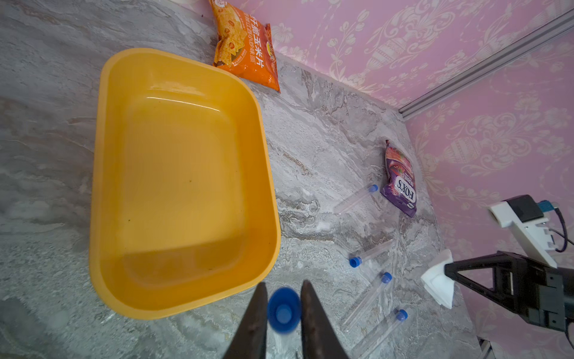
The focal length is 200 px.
How long is the yellow tub seen at (94, 186), as best you can tell?
A: 15 cm
B: 24 cm
C: 39 cm
D: 10 cm
B
How far does the purple sweet bag seen at (401, 183) lie from the point of view of this shot?
A: 32 cm
B: 51 cm
B
What's the camera depth reading for the yellow tub seen at (94, 186)?
A: 15 cm
B: 27 cm
A
How far do you reckon the yellow tub seen at (94, 186) is from the purple sweet bag seen at (401, 183)?
A: 26 cm
B: 57 cm
C: 12 cm
B
